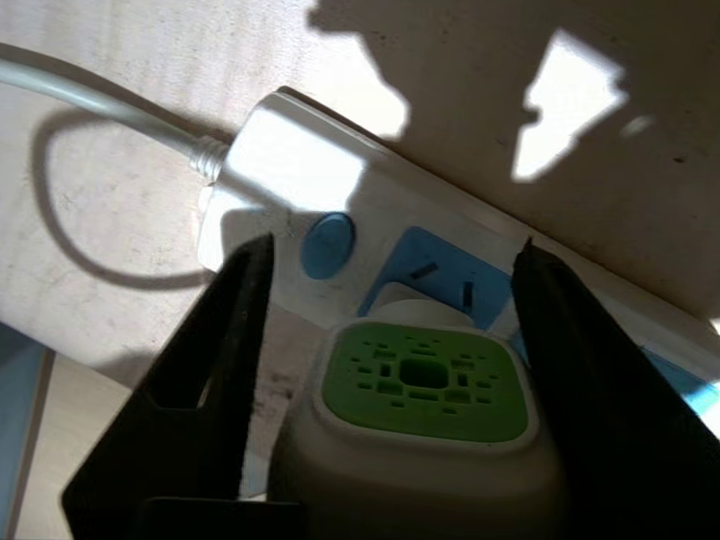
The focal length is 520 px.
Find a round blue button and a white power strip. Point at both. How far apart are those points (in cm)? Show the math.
Round blue button: at (327, 246), depth: about 14.5 cm
White power strip: at (309, 171), depth: about 14.0 cm
Difference across the image: about 2.1 cm
Depth difference = 14.5 - 14.0 = 0.5 cm
Distance = sqrt(difference across the image^2 + depth difference^2) = sqrt(2.1^2 + 0.5^2) = 2.2 cm
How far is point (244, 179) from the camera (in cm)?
14.5
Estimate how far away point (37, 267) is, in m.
0.181
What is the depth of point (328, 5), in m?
0.127
